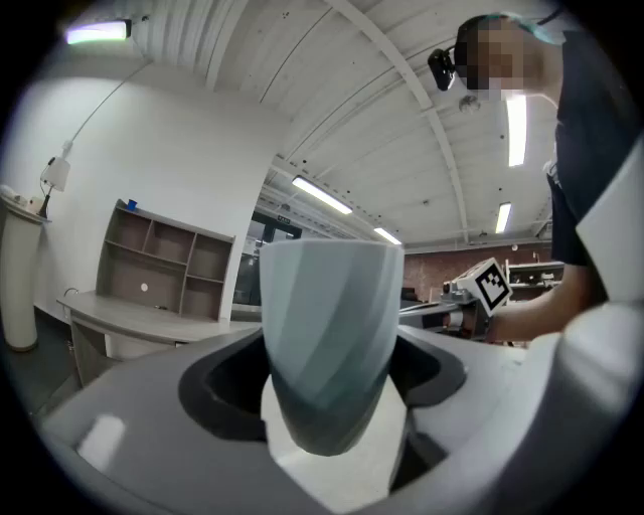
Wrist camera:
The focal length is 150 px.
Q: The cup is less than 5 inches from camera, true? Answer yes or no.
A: yes
